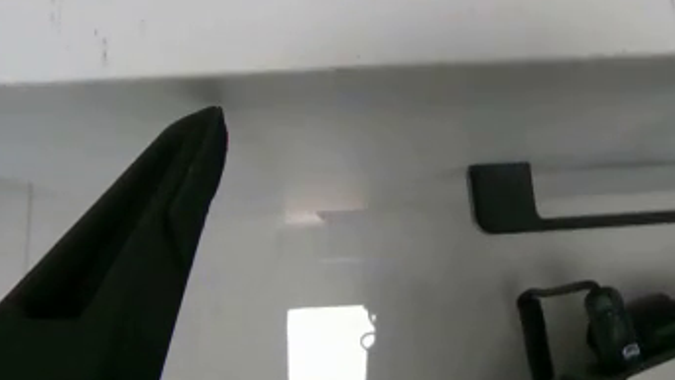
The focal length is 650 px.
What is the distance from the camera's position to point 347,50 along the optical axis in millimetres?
122

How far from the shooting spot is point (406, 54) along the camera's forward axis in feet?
0.40

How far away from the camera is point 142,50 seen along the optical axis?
0.417 feet

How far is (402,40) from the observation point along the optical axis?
122 mm

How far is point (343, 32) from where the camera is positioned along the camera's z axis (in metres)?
0.12

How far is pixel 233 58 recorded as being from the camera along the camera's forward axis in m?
0.12

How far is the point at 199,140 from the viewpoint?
11.9 cm
